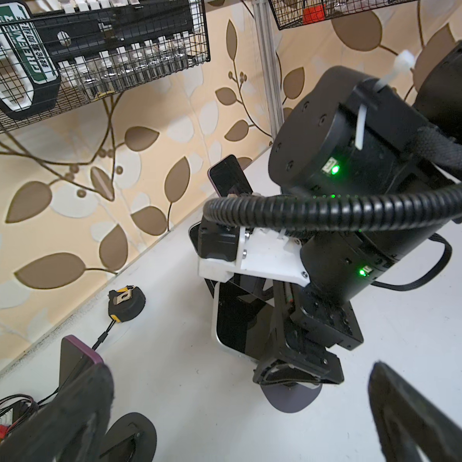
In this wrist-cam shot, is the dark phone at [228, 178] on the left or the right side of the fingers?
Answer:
Left
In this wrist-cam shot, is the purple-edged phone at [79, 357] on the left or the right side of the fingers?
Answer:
Left
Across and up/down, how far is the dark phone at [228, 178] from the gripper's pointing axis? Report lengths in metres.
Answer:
0.020 metres to the left, then 0.052 metres down
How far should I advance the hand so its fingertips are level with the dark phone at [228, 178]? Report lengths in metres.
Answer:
0.423 metres
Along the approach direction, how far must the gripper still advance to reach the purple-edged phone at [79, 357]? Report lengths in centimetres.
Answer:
11.9 centimetres
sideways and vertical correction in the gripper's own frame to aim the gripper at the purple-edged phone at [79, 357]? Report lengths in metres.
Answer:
0.162 metres to the left, then 0.136 metres down
